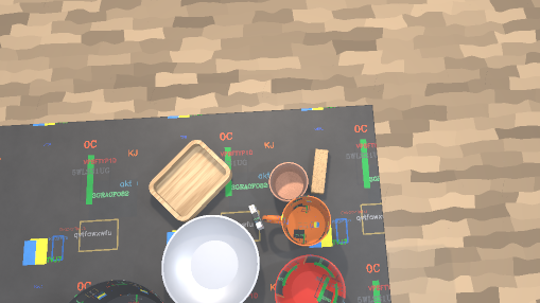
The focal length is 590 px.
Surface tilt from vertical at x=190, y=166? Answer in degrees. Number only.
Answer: 90
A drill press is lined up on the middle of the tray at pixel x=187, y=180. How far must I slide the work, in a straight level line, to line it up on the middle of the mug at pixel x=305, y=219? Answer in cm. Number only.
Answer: 23.8
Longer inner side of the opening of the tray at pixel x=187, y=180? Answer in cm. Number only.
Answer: 12.2
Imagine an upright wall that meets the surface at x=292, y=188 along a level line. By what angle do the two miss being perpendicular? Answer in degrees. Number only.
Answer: 0
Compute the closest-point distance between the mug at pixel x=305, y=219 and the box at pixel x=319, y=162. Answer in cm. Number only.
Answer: 2.1
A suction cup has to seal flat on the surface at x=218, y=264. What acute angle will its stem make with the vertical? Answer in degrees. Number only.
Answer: 0
